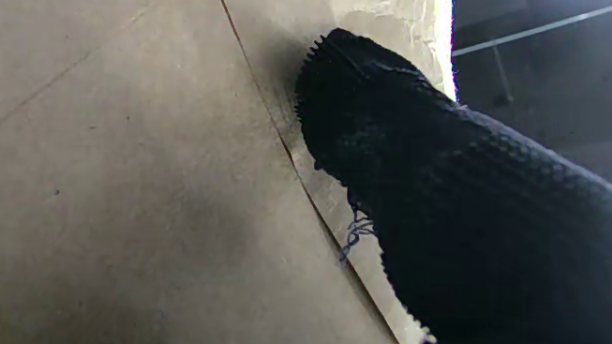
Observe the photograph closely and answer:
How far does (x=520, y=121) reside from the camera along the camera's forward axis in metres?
3.323

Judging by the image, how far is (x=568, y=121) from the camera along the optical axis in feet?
10.386

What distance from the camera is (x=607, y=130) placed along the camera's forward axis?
3021 mm

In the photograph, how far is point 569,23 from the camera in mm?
3337

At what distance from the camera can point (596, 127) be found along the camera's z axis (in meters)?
3.068
